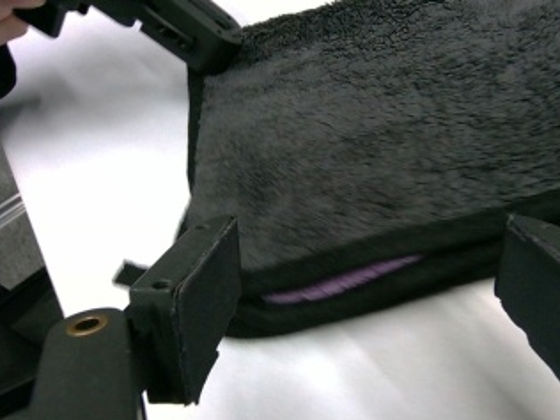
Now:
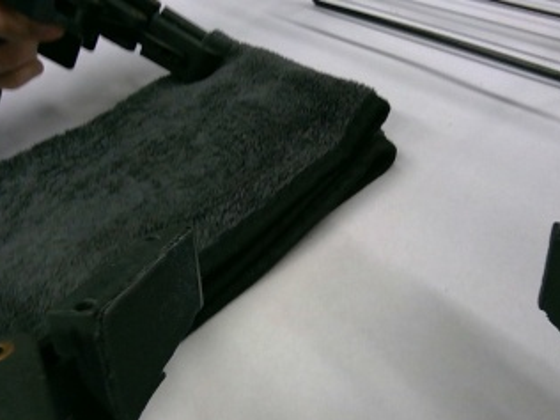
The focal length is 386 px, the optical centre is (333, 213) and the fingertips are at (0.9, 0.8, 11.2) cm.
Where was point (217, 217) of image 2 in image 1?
[511, 175]
